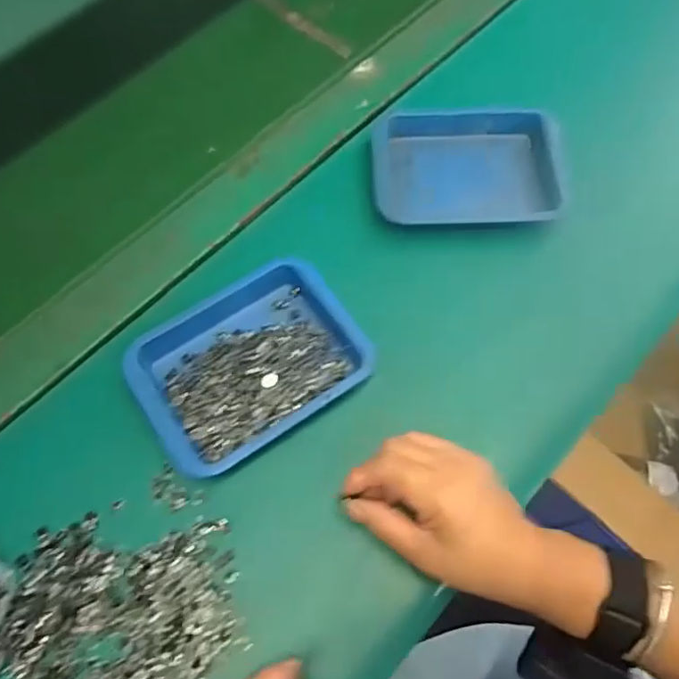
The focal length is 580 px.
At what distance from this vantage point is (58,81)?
0.603 metres

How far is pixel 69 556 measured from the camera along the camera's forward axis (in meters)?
0.367

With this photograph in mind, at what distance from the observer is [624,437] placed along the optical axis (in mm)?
1193

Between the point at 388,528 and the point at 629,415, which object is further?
the point at 629,415

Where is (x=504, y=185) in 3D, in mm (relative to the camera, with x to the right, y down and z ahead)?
(146, -135, 524)

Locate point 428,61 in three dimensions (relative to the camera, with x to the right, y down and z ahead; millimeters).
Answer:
(82, -257, 553)

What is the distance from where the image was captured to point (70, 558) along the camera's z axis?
366 millimetres

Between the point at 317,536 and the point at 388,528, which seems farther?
the point at 317,536

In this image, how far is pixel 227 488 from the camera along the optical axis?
1.290ft

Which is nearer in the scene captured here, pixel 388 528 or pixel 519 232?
pixel 388 528

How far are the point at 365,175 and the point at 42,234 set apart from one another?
0.900 feet

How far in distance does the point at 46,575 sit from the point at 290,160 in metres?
0.372

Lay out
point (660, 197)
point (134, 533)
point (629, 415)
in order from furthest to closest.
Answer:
point (629, 415), point (660, 197), point (134, 533)

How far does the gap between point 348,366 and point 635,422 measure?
3.202 feet

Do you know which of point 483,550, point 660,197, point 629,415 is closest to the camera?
point 483,550

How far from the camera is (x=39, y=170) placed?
482 mm

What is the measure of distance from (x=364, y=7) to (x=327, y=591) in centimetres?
53.8

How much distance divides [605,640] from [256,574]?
0.219 meters

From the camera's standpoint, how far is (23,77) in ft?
1.878

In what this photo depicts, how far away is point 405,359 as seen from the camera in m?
0.547

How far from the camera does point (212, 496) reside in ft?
1.281

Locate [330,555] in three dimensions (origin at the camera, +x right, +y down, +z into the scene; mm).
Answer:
(-6, 144, 382)

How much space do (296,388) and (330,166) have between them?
0.203 meters
